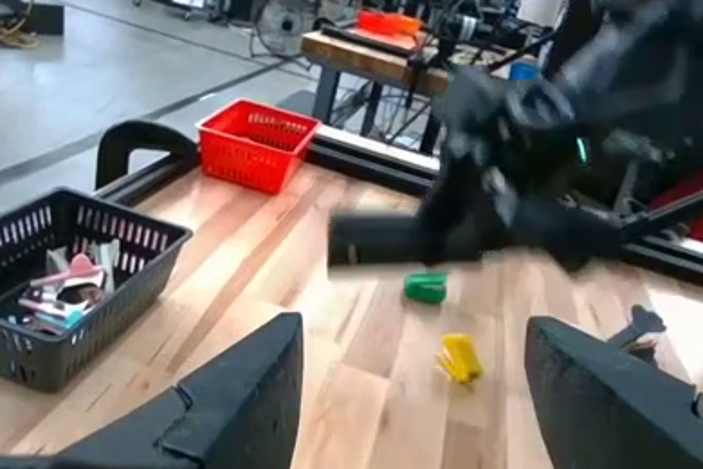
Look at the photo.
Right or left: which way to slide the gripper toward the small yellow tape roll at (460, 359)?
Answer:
right
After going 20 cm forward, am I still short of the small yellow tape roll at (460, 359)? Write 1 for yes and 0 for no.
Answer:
1
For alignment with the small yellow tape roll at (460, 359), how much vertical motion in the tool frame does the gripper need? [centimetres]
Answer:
17.5 cm down
